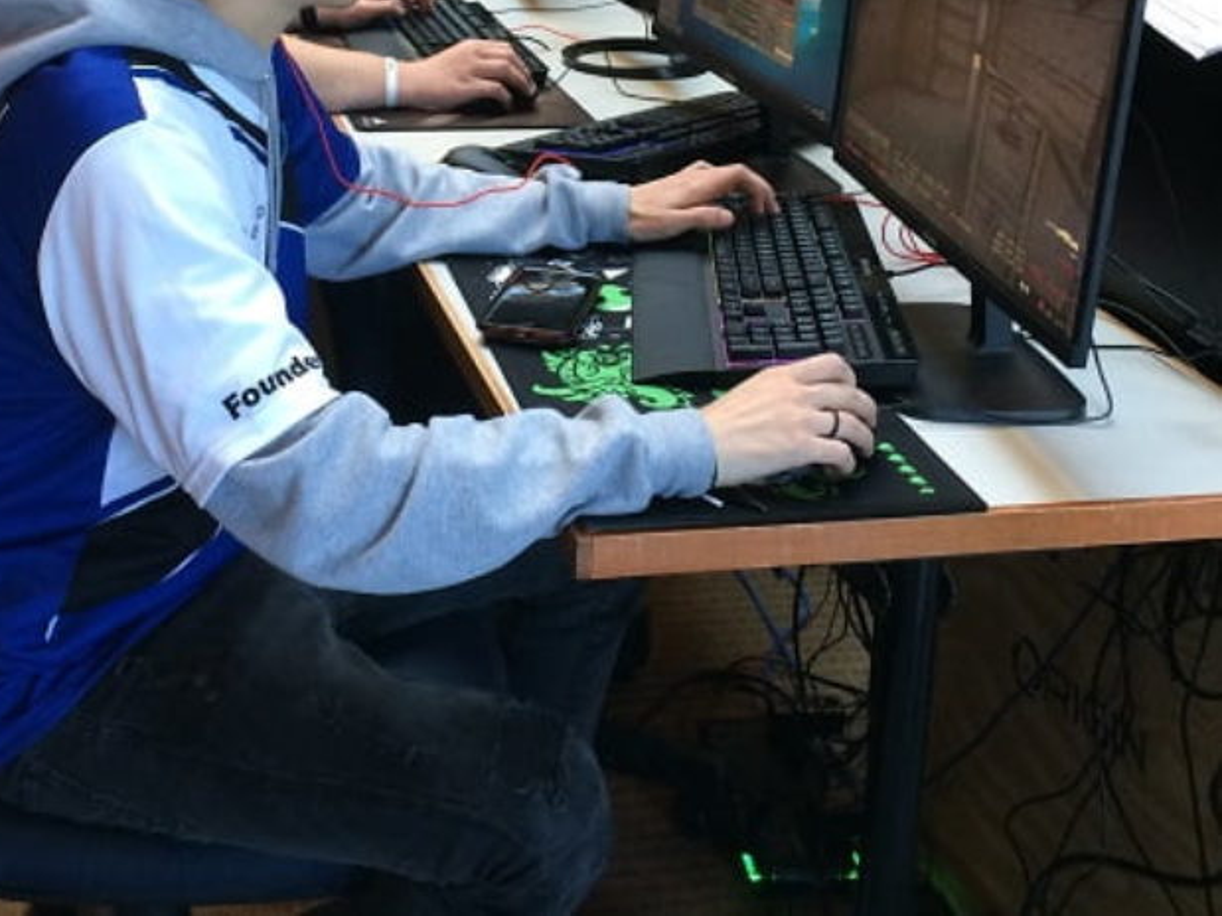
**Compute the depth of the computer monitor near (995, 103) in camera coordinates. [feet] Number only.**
6.9

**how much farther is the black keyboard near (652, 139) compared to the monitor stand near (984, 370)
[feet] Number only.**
1.8

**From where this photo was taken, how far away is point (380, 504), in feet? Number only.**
6.2

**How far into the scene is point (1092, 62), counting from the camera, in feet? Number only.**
6.4

